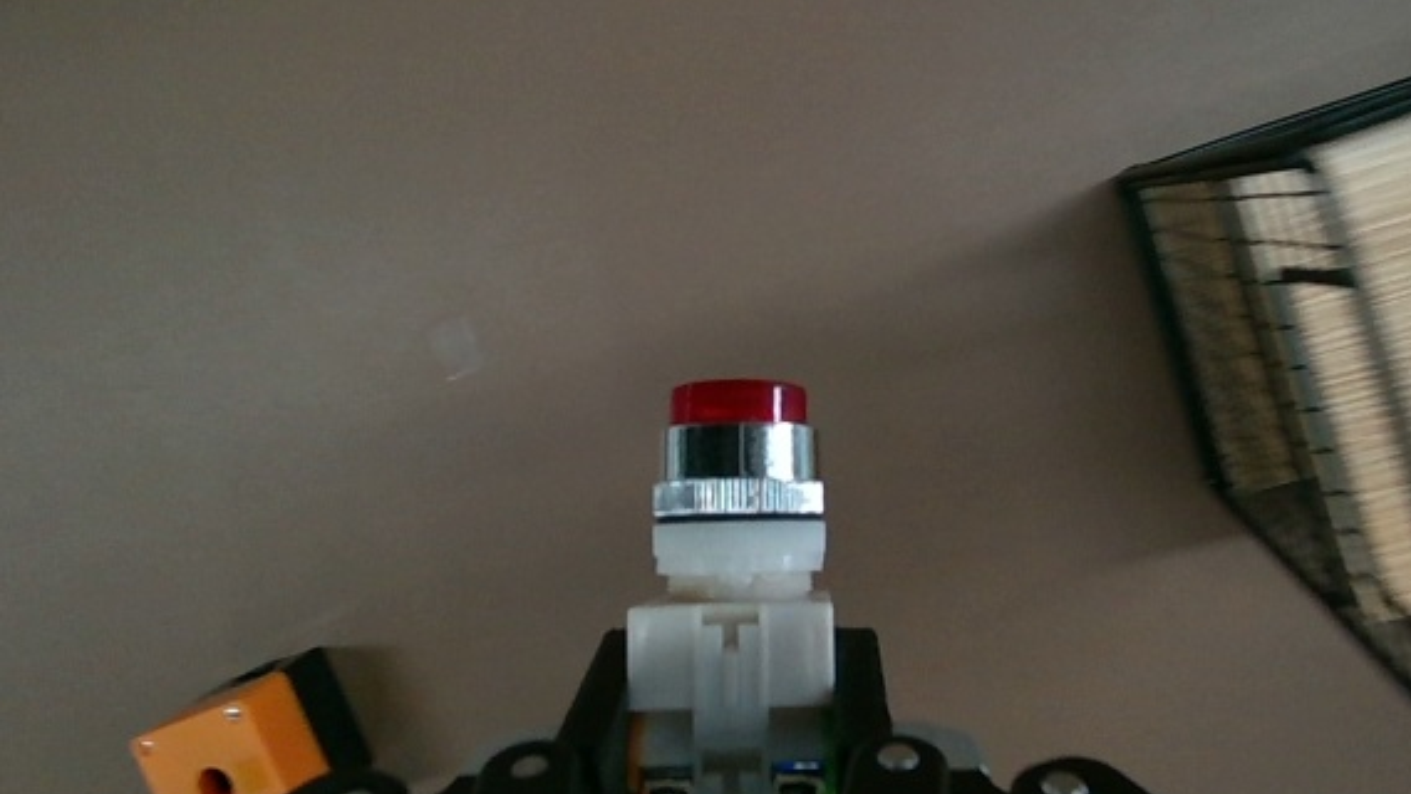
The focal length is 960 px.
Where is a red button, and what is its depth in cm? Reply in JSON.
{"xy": [703, 403], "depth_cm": 15.7}
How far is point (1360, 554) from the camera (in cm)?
30.0
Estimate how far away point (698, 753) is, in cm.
13.8
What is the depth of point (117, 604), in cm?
55.8
